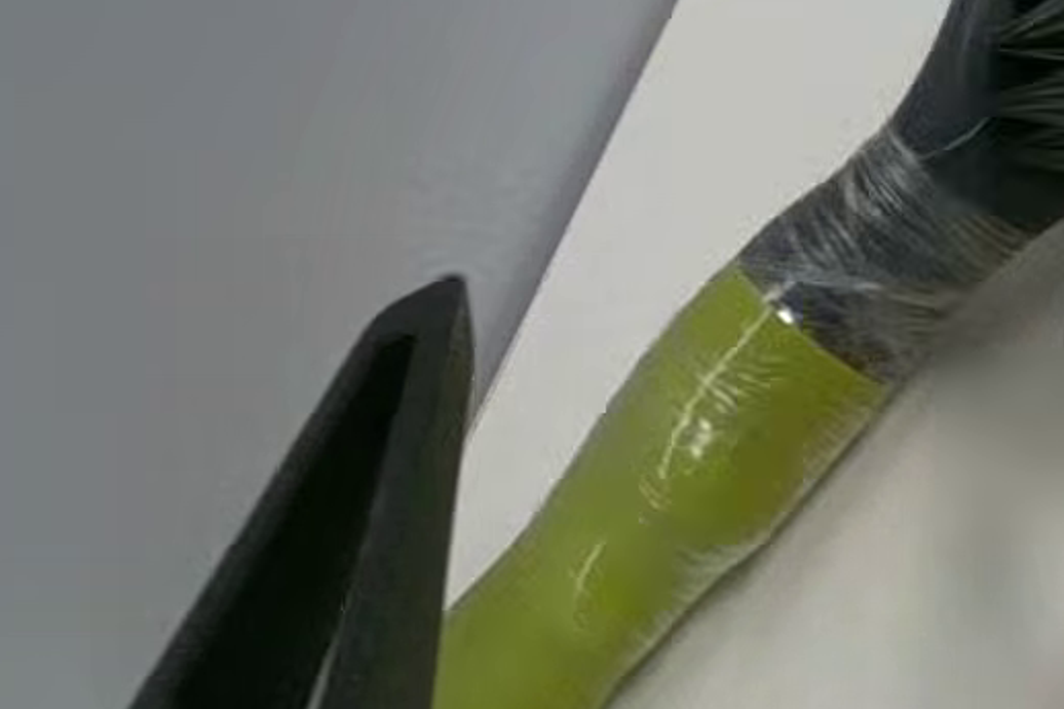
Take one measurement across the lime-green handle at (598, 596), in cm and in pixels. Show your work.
Physical size ≈ 2.5 cm
Edge pixels: (523, 533), (655, 644)
Size in the image = √((655 - 523)² + (644 - 533)²) = 172 px
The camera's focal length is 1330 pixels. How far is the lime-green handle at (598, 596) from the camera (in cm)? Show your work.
Depth = focal length · physical size / size in the image = 1330 · 2.5 / 172 = 19.3 cm
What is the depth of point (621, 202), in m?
0.23
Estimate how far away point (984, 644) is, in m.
0.18
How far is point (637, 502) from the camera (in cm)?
18.5
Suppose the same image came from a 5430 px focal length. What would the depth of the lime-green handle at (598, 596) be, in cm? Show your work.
Depth = focal length · physical size / size in the image = 5430 · 2.5 / 172 = 78.9 cm
